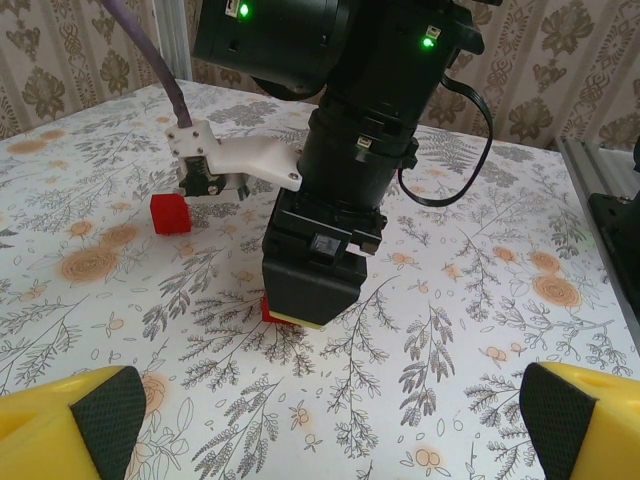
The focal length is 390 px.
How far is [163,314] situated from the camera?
28.5 cm

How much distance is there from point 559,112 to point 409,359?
1.847ft

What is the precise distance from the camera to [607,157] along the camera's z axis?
59.1cm

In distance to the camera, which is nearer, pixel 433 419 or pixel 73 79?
pixel 433 419

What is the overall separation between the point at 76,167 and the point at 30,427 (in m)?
0.46

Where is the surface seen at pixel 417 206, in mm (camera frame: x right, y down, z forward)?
(105, -38, 436)

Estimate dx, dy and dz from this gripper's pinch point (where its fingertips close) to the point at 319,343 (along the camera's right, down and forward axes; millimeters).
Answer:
(-5, 38, 182)

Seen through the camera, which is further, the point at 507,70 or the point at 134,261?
the point at 507,70

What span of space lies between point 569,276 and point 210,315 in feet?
1.05

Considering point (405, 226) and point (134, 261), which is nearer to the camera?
point (134, 261)

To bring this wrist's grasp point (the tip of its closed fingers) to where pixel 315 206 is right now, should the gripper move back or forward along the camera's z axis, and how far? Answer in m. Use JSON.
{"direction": "forward", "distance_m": 0.121}

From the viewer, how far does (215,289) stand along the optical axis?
0.31 meters

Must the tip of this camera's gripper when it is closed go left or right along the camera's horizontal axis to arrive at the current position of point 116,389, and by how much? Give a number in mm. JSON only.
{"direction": "left", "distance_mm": 47}

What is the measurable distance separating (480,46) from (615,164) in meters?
0.52

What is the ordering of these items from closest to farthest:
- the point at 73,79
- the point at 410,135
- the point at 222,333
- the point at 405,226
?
the point at 410,135 → the point at 222,333 → the point at 405,226 → the point at 73,79

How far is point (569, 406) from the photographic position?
76mm

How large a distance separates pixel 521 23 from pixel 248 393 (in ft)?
2.09

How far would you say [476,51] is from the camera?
7.45 inches

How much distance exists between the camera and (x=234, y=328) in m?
0.28

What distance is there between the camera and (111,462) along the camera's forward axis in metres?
0.08

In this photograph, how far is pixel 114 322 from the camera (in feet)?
0.91

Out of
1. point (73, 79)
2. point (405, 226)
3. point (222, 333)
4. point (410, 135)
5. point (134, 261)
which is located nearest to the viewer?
point (410, 135)

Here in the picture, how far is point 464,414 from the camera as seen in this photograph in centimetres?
24.1

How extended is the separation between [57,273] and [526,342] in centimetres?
37.0

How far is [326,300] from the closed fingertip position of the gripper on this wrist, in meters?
0.14

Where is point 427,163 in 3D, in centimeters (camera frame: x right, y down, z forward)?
(14.1, -10.4, 52.7)

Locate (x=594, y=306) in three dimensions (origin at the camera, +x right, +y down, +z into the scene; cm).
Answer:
(23.0, 5.6, 32.7)
